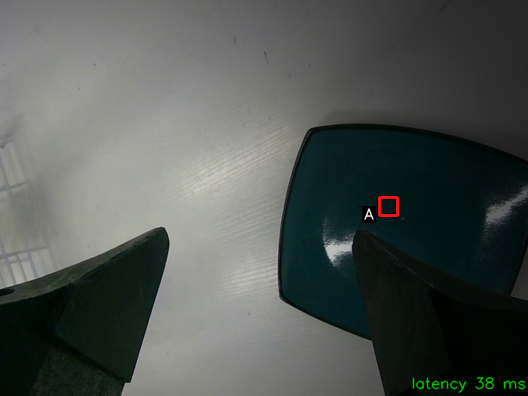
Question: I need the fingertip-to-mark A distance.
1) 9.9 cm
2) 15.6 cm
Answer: 2

